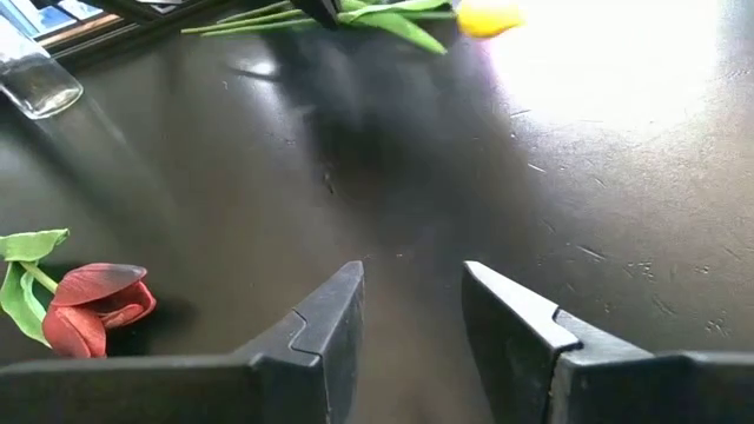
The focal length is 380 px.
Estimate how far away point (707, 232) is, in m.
0.169
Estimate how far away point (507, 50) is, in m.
0.295
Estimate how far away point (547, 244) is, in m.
0.181
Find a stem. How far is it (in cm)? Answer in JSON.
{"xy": [30, 266], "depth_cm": 22.0}
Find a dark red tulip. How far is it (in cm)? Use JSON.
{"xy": [103, 299], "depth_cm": 18.5}
